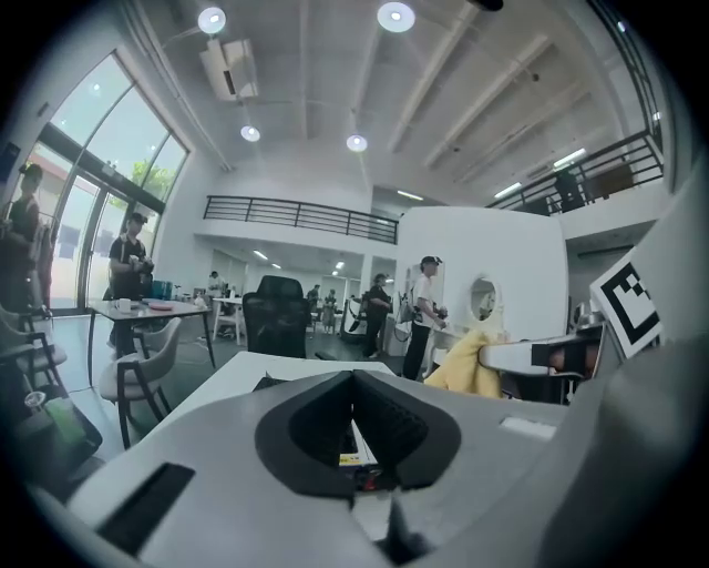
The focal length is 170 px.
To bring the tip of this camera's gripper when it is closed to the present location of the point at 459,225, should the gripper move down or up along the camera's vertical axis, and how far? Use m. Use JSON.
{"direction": "up", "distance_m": 1.056}

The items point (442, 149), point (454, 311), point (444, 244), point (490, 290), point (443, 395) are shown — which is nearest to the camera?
point (443, 395)

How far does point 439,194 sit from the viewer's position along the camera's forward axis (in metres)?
4.996

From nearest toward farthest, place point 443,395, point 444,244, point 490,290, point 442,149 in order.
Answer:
1. point 443,395
2. point 490,290
3. point 444,244
4. point 442,149

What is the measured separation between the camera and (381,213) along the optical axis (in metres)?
5.529

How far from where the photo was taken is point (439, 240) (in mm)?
2898

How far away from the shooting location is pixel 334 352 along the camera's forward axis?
307.2 centimetres

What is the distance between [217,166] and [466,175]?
8.233 m

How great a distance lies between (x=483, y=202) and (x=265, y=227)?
7.840 m

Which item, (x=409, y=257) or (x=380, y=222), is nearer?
(x=409, y=257)

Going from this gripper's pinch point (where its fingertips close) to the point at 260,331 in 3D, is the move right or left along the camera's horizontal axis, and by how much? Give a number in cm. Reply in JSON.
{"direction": "left", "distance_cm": 65.1}

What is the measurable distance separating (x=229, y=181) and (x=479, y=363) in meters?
6.499

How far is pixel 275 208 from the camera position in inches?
167.04

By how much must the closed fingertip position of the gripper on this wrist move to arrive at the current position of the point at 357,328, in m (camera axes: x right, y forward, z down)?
(0.084, 3.555, 0.889)

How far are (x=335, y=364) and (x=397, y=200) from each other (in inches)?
231.53

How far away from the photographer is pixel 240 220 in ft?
13.323

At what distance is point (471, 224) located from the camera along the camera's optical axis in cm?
215.5

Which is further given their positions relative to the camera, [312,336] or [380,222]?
[380,222]

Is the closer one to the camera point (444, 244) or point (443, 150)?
point (444, 244)

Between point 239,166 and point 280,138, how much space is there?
1592 millimetres

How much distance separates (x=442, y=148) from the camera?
3.869 metres

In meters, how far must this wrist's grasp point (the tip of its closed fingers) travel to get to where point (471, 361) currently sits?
0.142

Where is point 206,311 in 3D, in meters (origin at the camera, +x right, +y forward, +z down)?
(-1.572, 1.457, 0.263)

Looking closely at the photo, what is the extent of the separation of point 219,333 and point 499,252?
4.568 meters

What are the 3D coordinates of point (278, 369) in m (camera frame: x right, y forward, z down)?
(-0.293, 0.591, 0.329)

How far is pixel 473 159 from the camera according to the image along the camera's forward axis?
397.5 cm

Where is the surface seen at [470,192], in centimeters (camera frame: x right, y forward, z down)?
(450.6, 519.3, -362.9)
